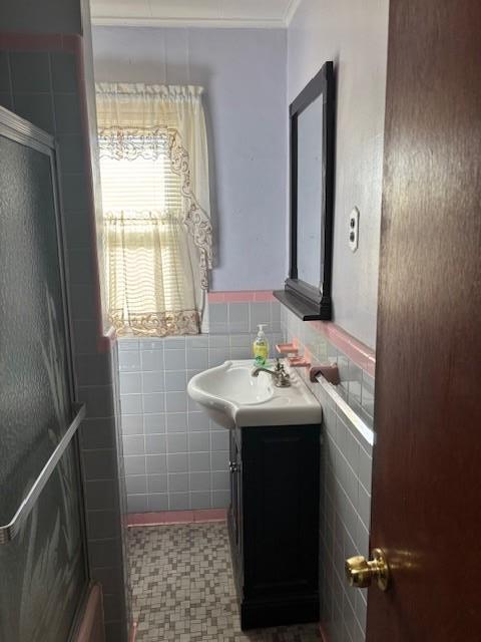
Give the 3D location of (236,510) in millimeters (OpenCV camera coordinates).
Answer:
(-15, 821, 2291)

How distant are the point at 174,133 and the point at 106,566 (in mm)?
1888

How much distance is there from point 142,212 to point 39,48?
105 centimetres

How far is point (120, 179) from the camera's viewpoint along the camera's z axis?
8.34 ft

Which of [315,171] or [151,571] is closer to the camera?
[315,171]

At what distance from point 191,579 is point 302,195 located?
1.83 m

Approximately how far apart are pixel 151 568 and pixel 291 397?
117 centimetres

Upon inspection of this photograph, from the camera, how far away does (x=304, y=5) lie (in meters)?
2.17

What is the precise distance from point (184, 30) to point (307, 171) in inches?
37.6

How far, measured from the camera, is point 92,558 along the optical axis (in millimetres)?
1825

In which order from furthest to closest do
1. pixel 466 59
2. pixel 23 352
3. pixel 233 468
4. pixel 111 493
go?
pixel 233 468
pixel 111 493
pixel 23 352
pixel 466 59

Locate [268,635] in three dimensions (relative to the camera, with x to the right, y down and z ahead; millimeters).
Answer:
(111, 1265, 2123)

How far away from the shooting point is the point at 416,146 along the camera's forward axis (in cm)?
72

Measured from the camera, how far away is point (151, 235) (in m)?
2.59

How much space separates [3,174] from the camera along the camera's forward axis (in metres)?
1.23

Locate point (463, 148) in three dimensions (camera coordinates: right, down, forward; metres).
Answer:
(0.25, -0.19, 0.59)

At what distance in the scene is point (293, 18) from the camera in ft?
7.80

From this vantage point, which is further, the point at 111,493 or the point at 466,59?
the point at 111,493

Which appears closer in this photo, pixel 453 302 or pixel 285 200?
pixel 453 302

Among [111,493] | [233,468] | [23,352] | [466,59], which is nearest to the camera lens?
[466,59]

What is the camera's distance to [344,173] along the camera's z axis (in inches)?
66.6

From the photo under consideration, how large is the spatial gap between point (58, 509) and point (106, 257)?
1.36 meters

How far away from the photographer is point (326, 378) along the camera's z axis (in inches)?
70.8
